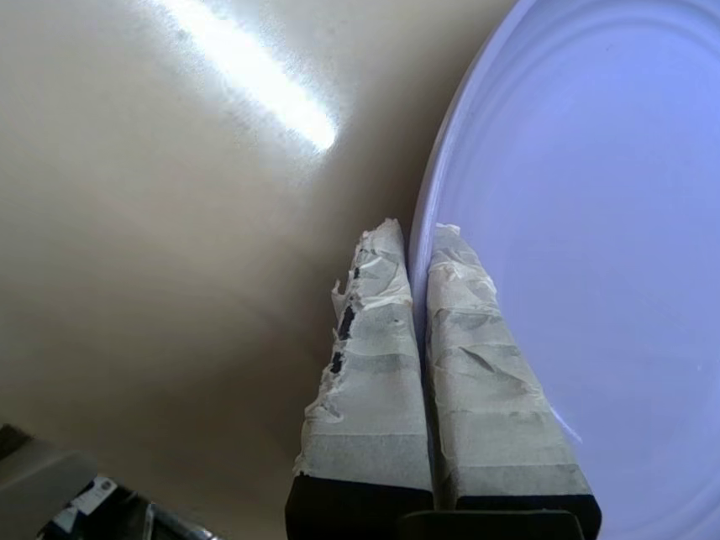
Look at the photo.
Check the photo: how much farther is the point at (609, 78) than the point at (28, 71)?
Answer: 4.0 cm
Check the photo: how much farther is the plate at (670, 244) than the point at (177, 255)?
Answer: 4.2 cm
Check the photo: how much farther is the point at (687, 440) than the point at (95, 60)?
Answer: 6.2 cm
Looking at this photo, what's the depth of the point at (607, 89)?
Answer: 15.8 cm
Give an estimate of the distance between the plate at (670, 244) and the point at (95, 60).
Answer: 17.4 cm
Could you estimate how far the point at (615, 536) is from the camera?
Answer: 16.7 cm
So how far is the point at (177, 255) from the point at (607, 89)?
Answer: 13.0 cm
